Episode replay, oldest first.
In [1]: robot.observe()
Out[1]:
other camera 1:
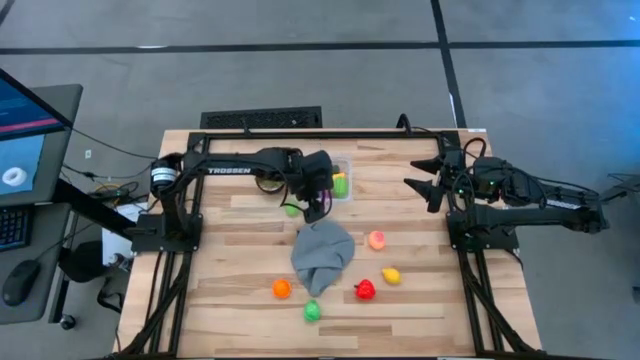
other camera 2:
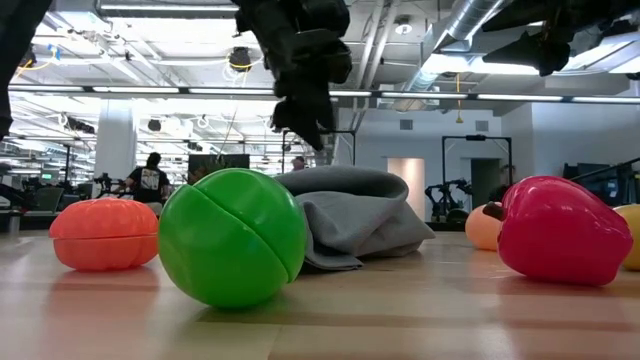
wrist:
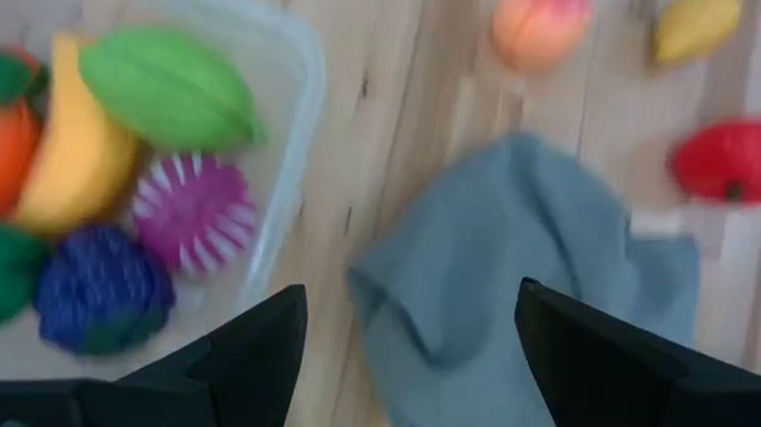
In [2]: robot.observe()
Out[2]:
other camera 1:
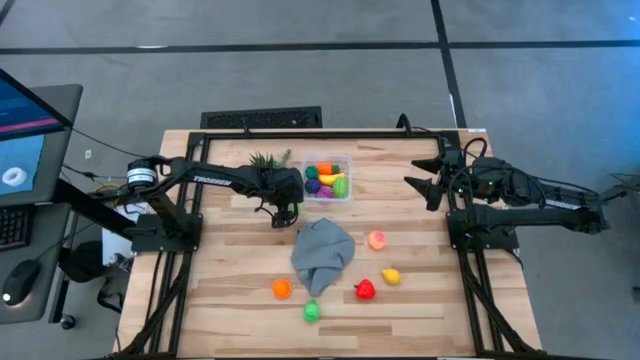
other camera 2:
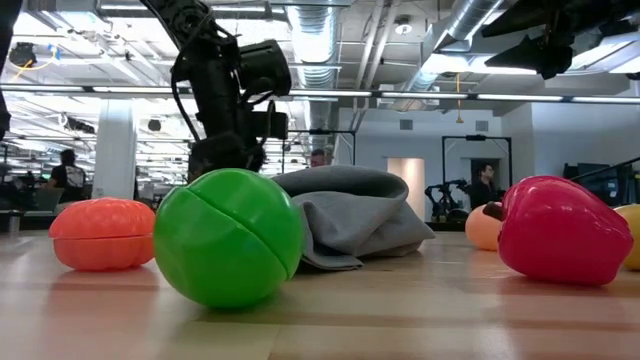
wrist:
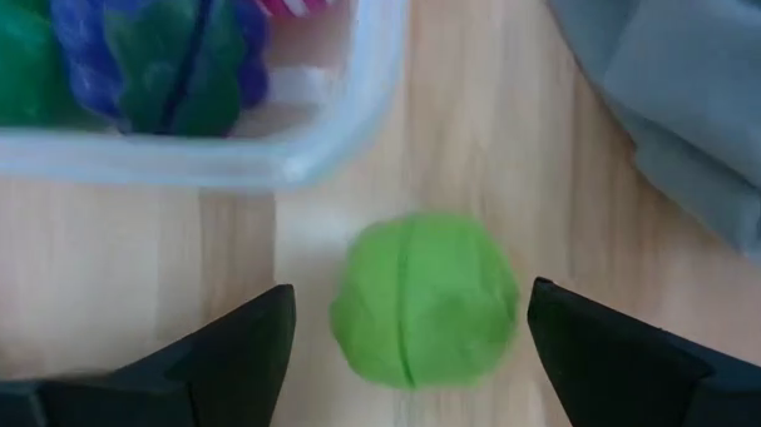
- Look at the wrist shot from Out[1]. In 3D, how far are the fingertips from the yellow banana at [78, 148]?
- 15.8 centimetres
